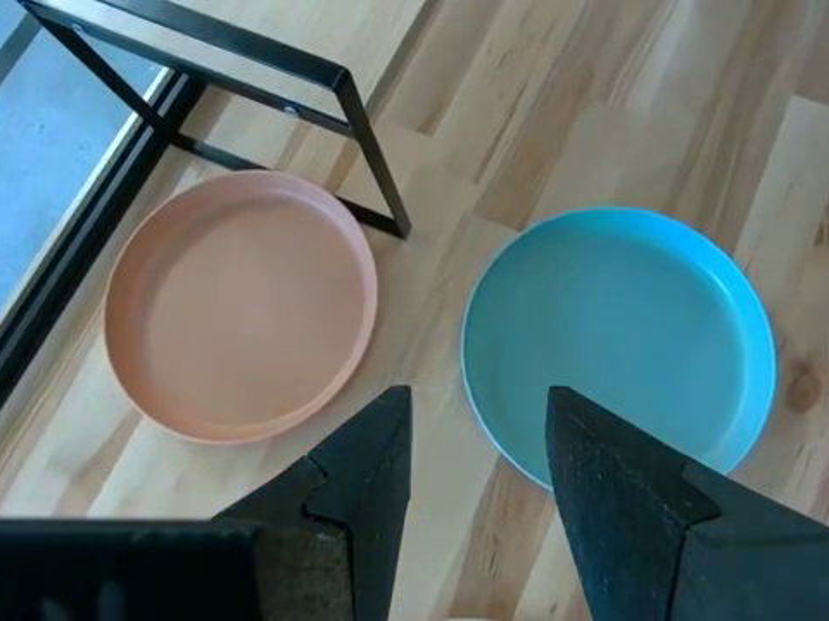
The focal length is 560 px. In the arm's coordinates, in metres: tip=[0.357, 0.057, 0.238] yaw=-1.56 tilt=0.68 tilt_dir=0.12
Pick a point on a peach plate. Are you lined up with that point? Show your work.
Peach plate: pixel (239, 306)
Where the gripper would land if it went straight down: (491, 473)
Offset right in the picture: about -0.170 m
Offset up in the picture: about 0.113 m
Picture right, in the arm's axes = (cos(yaw), sin(yaw)) = (cos(-1.56), sin(-1.56)) = (0.011, -1.000)
Picture up, in the arm's axes = (-sin(yaw), cos(yaw)) = (1.000, 0.011)
Move = offset right * picture right + offset up * picture up = -0.170 * (0.011, -1.000) + 0.113 * (1.000, 0.011) = (0.111, 0.171) m
Goal = tip + move = (0.357, 0.057) + (0.111, 0.171) = (0.468, 0.228) m
Length of the move = sqrt(0.111^2 + 0.171^2) = 0.204 m
Lined up (within 0.02 m)? 0.204 >= 0.02, so no
